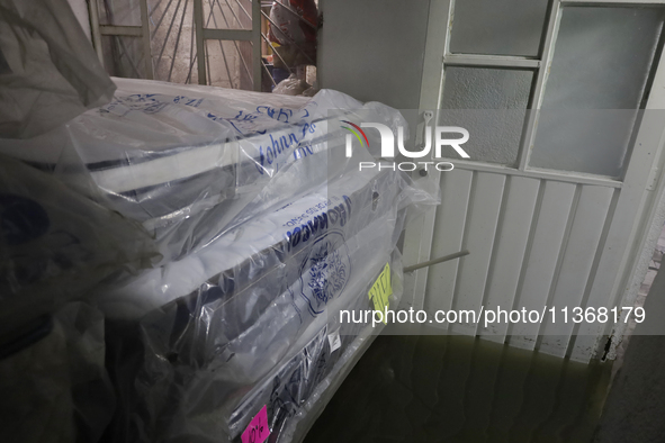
I'm curious how wide the frosted glass panel at (487, 109) is. I need it in metres.
0.35 metres

What would the yellow label at (382, 291) measure tip to tip in metres?
0.21 metres

